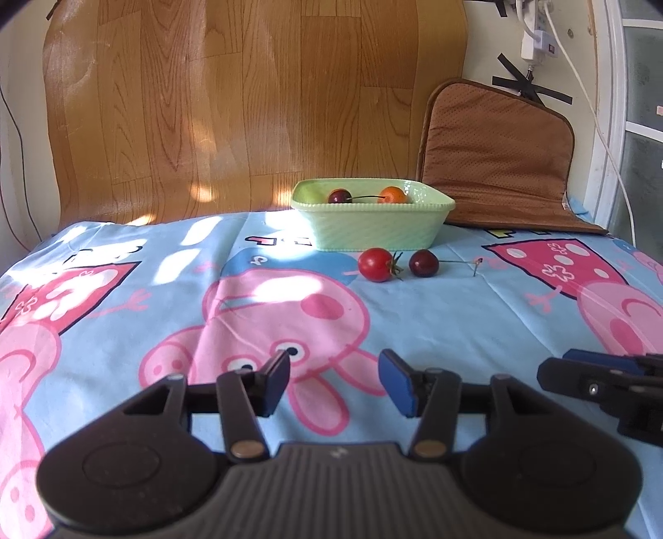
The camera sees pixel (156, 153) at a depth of 42 cm.
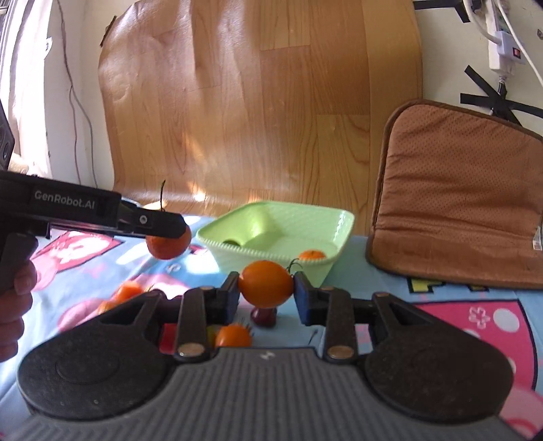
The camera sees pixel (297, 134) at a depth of 42 cm.
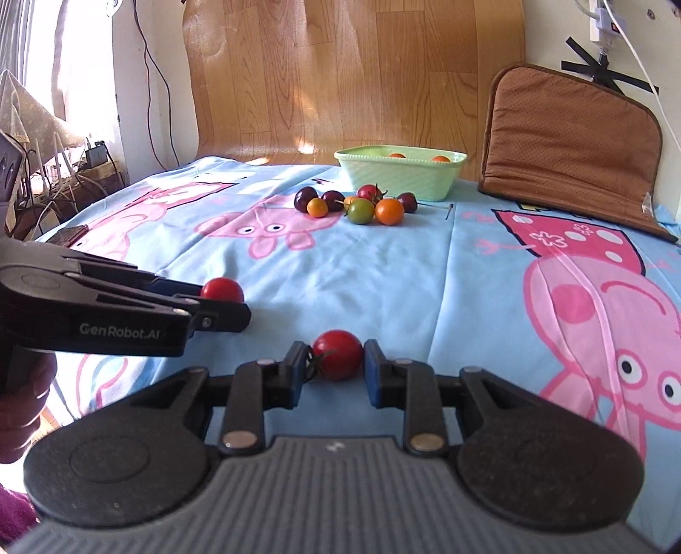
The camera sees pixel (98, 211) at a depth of 47 cm.
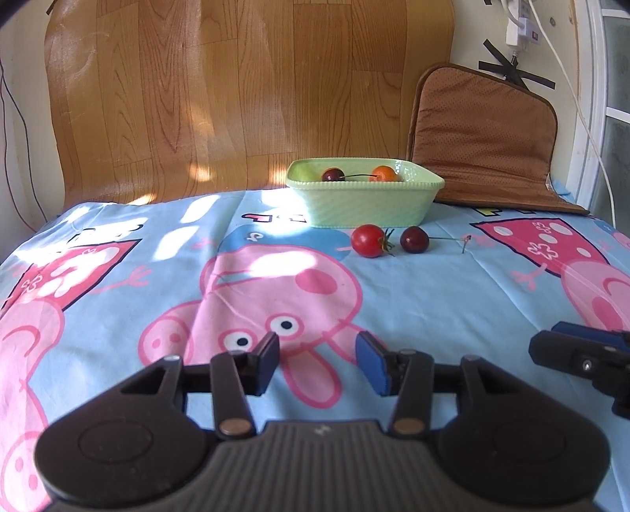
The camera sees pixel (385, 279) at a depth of 23 cm.
